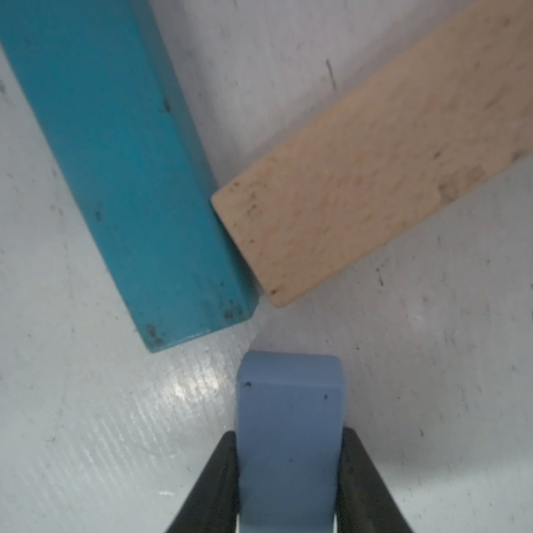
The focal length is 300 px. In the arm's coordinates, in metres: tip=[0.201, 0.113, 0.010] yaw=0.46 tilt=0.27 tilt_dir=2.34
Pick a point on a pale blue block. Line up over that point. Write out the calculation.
Pale blue block: pixel (288, 392)
Spot straight below the gripper: (280, 446)
Error right in the image ≈ 0.003 m
Error up in the image ≈ 0.026 m
Image right, in the arm's axes = (cos(yaw), sin(yaw)) = (cos(0.46), sin(0.46)) = (0.896, 0.444)
Image up, in the arm's axes = (-sin(yaw), cos(yaw)) = (-0.444, 0.896)
Move = error right · image right + error up · image up = 0.003 · (0.896, 0.444) + 0.026 · (-0.444, 0.896) = (-0.009, 0.025) m
New position = tip + move = (0.201, 0.113) + (-0.009, 0.025) = (0.192, 0.138) m
Distance to move = √((-0.009)² + 0.025²) = 0.027 m
Lined up already (within 0.02 m)? 0.027 ≥ 0.02, so no
